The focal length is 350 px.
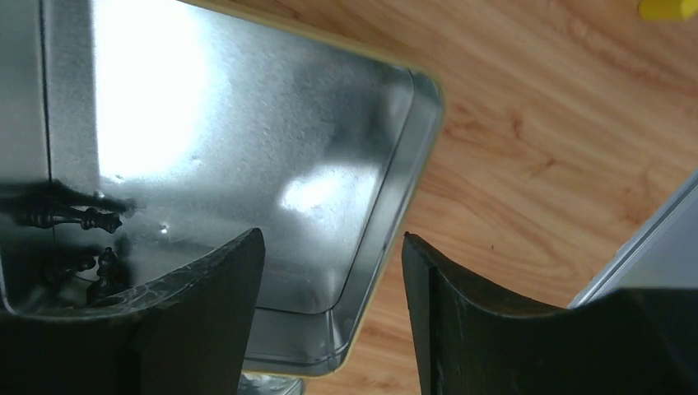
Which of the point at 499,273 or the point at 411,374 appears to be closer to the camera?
the point at 499,273

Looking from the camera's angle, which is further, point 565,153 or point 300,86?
point 565,153

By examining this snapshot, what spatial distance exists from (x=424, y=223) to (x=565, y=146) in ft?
0.335

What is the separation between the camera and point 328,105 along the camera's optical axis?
197 millimetres

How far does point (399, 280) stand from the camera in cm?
25.8

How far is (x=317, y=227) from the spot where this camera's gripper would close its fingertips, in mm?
82

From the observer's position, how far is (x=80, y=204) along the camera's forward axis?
0.666 feet

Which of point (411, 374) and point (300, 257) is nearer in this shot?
point (300, 257)

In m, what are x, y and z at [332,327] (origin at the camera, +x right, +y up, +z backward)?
(-0.008, -0.089, -0.237)

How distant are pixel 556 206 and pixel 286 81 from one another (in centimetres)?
19.8

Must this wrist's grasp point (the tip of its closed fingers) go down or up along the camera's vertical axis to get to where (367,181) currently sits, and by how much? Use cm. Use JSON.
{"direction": "up", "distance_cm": 2.7}

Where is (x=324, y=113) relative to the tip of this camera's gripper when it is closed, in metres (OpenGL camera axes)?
(-0.006, 0.064, -0.049)

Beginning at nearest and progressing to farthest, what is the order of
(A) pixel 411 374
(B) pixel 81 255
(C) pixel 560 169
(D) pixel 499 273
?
1. (B) pixel 81 255
2. (C) pixel 560 169
3. (D) pixel 499 273
4. (A) pixel 411 374

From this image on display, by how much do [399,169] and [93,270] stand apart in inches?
7.63

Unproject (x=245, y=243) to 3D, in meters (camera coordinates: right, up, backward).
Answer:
(-0.035, -0.017, -0.124)

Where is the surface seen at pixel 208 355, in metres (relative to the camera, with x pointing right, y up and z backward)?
(-0.036, -0.042, -0.091)

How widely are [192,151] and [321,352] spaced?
0.143 meters

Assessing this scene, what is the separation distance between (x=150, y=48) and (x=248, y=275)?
0.422 ft

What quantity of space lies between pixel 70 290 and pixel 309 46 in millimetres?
198

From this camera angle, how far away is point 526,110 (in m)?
0.210

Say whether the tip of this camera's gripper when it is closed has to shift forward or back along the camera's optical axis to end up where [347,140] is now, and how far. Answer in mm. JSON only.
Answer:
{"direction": "forward", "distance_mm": 57}

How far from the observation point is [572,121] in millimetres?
217

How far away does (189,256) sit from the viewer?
22.9 cm

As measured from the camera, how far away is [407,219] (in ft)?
0.774

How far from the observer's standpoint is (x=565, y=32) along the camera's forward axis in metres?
0.193

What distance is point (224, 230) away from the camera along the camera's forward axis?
0.224 m

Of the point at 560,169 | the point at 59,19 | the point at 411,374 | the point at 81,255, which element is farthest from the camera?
the point at 411,374
